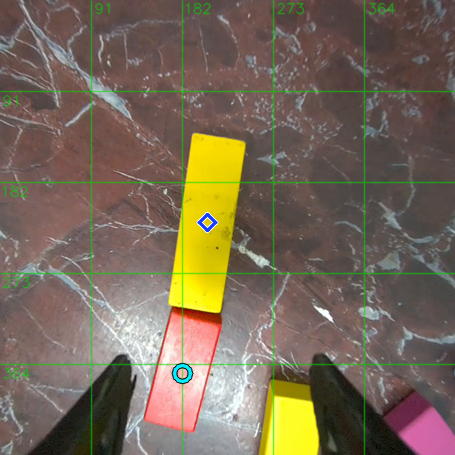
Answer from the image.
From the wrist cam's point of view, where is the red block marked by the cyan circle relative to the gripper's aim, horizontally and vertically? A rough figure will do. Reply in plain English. Move the gripper 2 cm to the left and 5 cm down.
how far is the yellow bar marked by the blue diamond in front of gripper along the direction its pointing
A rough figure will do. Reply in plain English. I'd say 7 cm.
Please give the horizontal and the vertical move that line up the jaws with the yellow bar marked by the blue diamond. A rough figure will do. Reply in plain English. Just 1 cm to the left and 2 cm up.
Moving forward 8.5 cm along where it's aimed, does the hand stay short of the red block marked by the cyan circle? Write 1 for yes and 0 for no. 0
